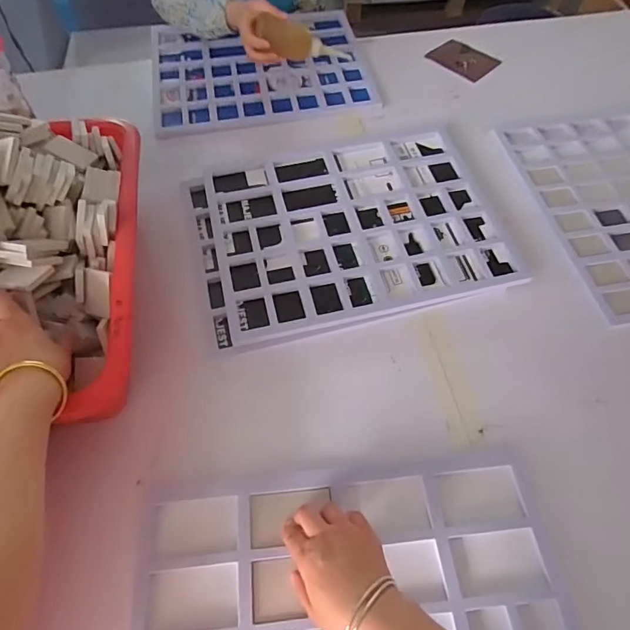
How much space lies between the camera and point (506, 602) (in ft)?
1.493

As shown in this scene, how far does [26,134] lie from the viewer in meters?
0.563

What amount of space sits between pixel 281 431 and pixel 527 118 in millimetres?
726

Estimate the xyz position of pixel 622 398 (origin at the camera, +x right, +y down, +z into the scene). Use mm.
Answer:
(382, 104, 576)

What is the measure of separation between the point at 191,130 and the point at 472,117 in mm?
513

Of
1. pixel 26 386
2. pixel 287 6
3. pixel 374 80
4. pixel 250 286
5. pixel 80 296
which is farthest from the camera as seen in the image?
pixel 287 6

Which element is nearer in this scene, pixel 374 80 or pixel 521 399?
pixel 521 399

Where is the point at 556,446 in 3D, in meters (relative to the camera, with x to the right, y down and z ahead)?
(0.287, 0.157, 0.550)

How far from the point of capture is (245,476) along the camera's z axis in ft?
1.723

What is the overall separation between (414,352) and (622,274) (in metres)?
0.329

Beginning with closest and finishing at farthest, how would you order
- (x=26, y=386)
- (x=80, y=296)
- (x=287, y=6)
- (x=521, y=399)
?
(x=26, y=386) → (x=80, y=296) → (x=521, y=399) → (x=287, y=6)

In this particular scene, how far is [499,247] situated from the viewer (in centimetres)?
68.2

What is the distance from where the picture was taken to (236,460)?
1.753ft

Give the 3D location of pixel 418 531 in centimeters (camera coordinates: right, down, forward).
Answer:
(11.1, 23.2, 49.7)

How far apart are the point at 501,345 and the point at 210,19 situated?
78.2 cm

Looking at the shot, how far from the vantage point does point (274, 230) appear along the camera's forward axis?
706 millimetres

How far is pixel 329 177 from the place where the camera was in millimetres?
762

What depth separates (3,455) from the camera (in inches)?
13.01

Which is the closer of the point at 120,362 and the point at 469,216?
the point at 120,362

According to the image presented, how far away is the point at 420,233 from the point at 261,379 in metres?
0.325

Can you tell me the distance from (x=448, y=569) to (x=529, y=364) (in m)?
0.276

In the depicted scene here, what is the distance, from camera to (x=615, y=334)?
23.86 inches

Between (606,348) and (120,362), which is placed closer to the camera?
(120,362)
